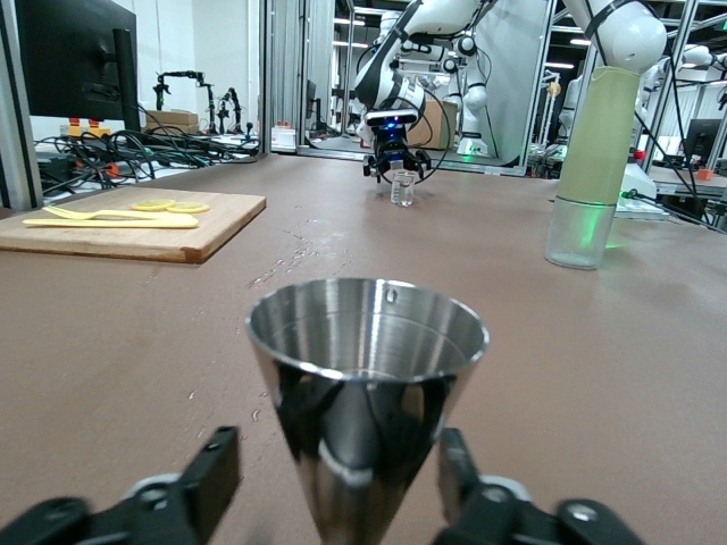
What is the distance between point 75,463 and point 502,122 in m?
3.001

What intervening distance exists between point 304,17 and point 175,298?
2240mm

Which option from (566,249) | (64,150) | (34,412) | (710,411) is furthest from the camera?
(64,150)

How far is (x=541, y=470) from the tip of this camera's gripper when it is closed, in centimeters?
11.1

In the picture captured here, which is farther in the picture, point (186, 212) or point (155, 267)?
point (186, 212)

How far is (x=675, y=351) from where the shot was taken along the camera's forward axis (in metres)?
0.349

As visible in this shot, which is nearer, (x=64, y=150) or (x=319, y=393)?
(x=319, y=393)

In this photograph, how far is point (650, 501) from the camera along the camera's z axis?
19.9 cm

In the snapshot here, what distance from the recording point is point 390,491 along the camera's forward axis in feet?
0.284

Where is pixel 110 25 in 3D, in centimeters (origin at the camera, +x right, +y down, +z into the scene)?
(-69.3, -68.1, 117.9)

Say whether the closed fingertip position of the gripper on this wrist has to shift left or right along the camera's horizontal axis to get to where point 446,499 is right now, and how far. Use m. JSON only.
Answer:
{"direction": "right", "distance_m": 0.035}

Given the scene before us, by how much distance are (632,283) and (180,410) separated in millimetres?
500

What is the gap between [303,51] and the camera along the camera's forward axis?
2222 millimetres

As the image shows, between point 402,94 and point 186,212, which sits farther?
point 402,94

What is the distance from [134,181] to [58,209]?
45.2cm

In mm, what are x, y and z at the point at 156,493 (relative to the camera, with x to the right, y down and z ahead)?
(-53, 54, 109)

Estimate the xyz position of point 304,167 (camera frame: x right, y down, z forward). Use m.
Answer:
(-0.198, -0.350, 1.403)

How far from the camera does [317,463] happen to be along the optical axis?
0.267 ft

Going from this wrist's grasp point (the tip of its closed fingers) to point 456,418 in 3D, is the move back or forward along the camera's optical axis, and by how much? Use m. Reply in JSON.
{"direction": "forward", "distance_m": 0.081}

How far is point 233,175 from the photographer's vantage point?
1.099 m

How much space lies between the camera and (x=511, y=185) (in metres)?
1.383

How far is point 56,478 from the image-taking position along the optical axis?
185mm

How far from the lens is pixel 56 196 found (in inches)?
26.87

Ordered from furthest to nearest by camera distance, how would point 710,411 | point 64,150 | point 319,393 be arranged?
1. point 64,150
2. point 710,411
3. point 319,393

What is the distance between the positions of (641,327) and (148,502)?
41.0 cm

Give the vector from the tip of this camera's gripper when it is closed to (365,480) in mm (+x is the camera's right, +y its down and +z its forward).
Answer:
(10, -24, -83)

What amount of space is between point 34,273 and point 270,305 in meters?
0.415
